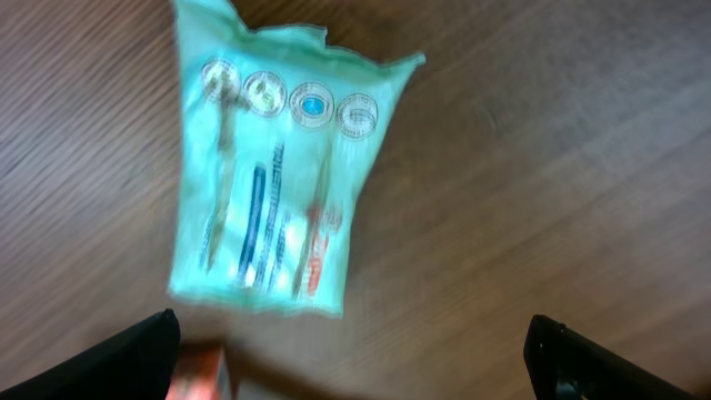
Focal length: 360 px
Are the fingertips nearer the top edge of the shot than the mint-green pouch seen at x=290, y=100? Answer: no
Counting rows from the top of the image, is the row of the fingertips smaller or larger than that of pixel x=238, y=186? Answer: larger
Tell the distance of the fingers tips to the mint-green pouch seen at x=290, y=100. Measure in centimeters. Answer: 7.3 cm
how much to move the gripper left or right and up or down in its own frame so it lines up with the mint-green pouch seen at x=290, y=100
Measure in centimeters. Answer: 2.0 cm left, 5.1 cm up
